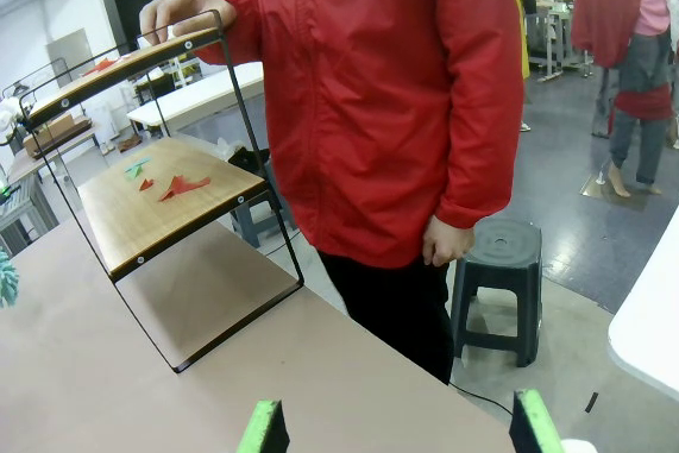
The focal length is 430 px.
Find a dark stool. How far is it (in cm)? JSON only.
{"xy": [500, 284], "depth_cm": 128.7}
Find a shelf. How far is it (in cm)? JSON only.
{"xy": [155, 214], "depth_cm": 45.6}
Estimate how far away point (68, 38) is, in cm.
363.5
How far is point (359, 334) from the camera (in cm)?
49.2
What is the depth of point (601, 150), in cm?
262.6
